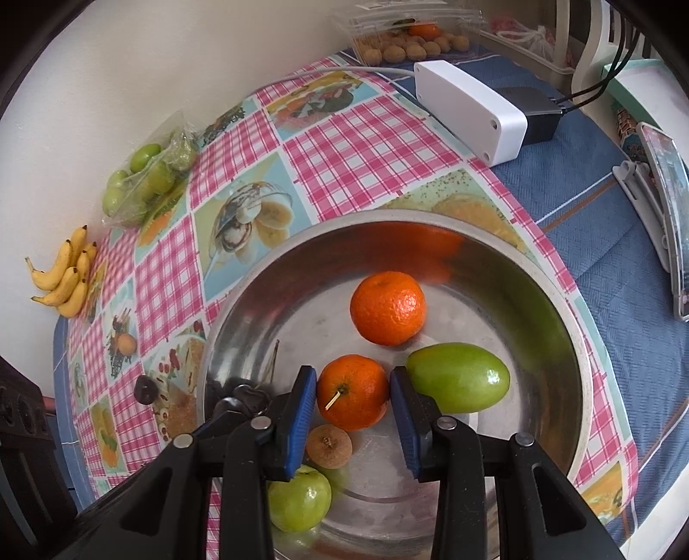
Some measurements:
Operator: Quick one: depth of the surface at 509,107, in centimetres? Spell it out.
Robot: Twelve centimetres.
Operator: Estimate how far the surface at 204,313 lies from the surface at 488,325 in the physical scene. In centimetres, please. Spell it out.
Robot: Twenty-two centimetres.
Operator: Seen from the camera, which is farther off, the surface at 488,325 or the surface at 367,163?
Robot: The surface at 367,163.
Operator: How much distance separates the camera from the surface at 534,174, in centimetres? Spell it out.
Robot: Fifteen centimetres.
